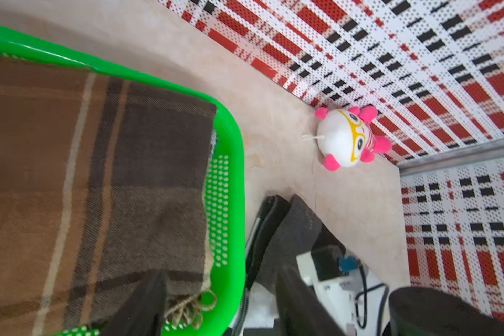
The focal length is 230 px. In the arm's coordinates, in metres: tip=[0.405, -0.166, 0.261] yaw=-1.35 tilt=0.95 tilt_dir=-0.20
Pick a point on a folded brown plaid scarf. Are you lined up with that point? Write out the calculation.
Folded brown plaid scarf: at (35, 175)
Spot straight below the gripper: (137, 260)
Gap right in the picture: about -0.095 m
Gap up in the picture: about 0.066 m
Picture right, in the arm's axes = (cos(yaw), sin(yaw)) = (cos(-1.35), sin(-1.35)) = (0.219, -0.976)
Picture up, in the arm's axes = (-sin(yaw), cos(yaw)) = (0.976, 0.219)
Move = gap right * picture right + gap up * picture up = -0.095 * (0.219, -0.976) + 0.066 * (0.976, 0.219) = (0.044, 0.107) m
Target = tip + move = (0.405, -0.166) + (0.044, 0.107) = (0.449, -0.059) m
Length of the move = sqrt(0.044^2 + 0.107^2) = 0.116 m
Lined up (within 0.02 m)? 0.116 >= 0.02, so no
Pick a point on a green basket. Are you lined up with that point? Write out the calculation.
Green basket: at (232, 147)
Spot straight below the gripper: (137, 260)
Gap right in the picture: about 0.112 m
Gap up in the picture: about 0.133 m
Picture right, in the arm's axes = (cos(yaw), sin(yaw)) = (cos(-1.35), sin(-1.35)) = (0.219, -0.976)
Picture up, in the arm's axes = (-sin(yaw), cos(yaw)) = (0.976, 0.219)
Move = gap right * picture right + gap up * picture up = 0.112 * (0.219, -0.976) + 0.133 * (0.976, 0.219) = (0.154, -0.080) m
Target = tip + move = (0.405, -0.166) + (0.154, -0.080) = (0.559, -0.246) m
Length of the move = sqrt(0.154^2 + (-0.080)^2) = 0.174 m
Lined up (within 0.02 m)? 0.174 >= 0.02, so no
